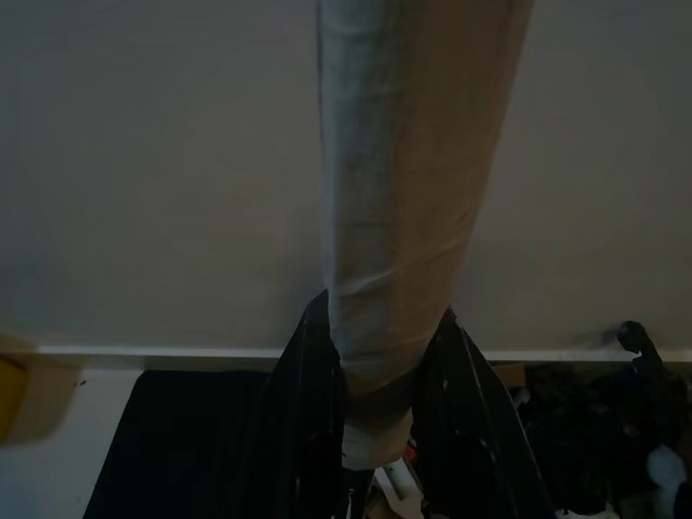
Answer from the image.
Q: Which is further off, the broom handle at (411, 162) or the point at (384, 490)?
A: point at (384, 490)
Q: From this vantage point, how far off is the point at (200, 237)? In centimetres, please. Digits only.
A: 46.2
Q: The point at (147, 111) or the point at (345, 377): which one is farther away from the camera?
A: point at (147, 111)
Q: Estimate how far from the lens the point at (251, 120) is. In centimetres, please. Digits only.
A: 35.0
Q: Which one is farther, camera-wise: the point at (26, 370) or the point at (251, 109)?
A: point at (26, 370)
Q: How far is the point at (345, 377) away from the broom handle at (411, 162)? In centimetres, please. Digits only.
A: 3.8
